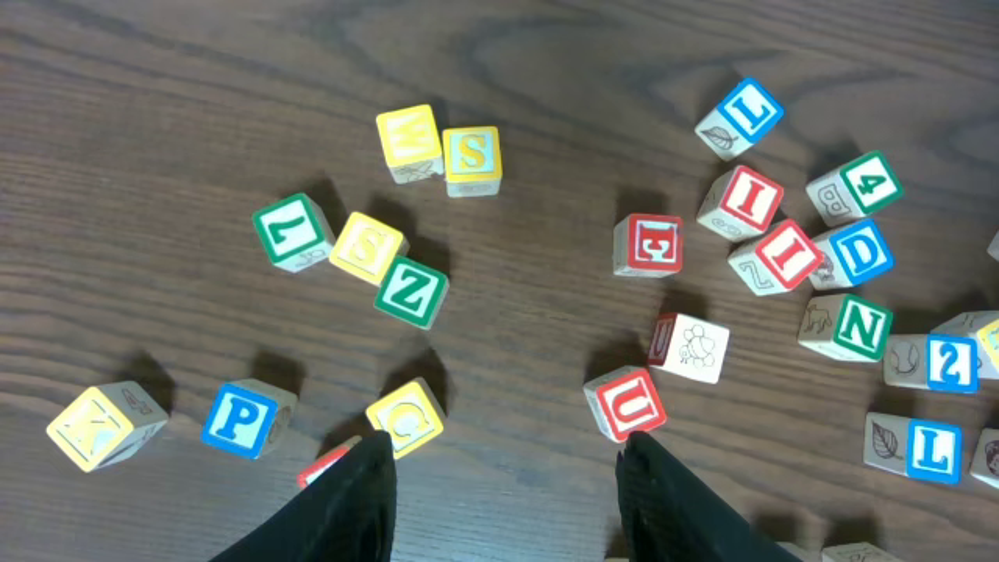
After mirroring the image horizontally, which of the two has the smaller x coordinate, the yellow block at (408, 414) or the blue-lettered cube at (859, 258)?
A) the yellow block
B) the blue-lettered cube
B)
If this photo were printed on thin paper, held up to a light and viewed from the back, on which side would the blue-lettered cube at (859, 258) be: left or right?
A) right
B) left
B)
